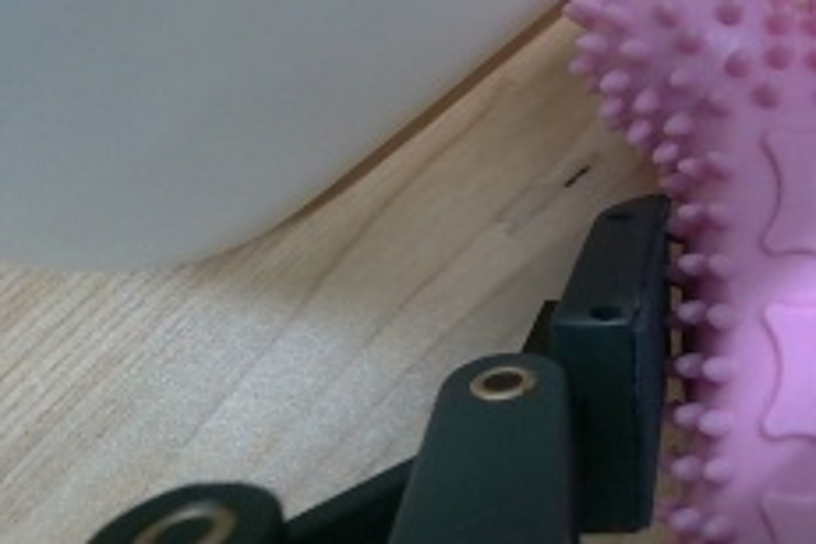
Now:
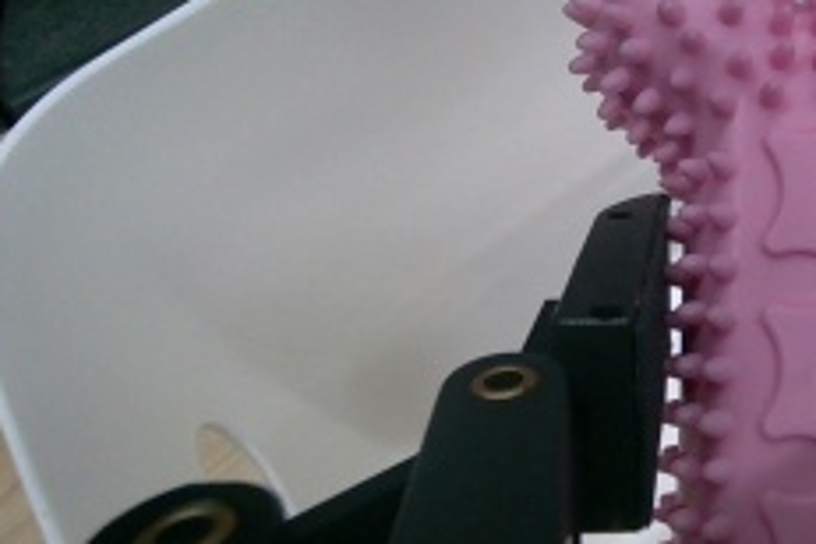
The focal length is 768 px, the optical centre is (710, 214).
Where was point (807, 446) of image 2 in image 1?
moved
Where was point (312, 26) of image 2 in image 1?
out of view
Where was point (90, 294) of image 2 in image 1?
out of view
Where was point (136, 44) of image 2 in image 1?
out of view
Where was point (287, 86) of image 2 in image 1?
out of view
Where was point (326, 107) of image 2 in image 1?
out of view
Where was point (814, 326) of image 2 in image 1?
moved
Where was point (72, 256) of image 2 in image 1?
out of view
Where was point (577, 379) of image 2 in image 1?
on the gripper
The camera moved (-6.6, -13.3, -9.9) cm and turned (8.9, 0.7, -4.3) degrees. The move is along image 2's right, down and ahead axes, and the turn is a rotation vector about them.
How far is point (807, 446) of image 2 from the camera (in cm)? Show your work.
Same point in image 1: it moved, so can't triangulate
Depth by eye ≈ 7.1 cm
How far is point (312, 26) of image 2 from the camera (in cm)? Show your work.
Same point in image 1: out of view, so can't triangulate
Depth by eye ≈ 15.5 cm
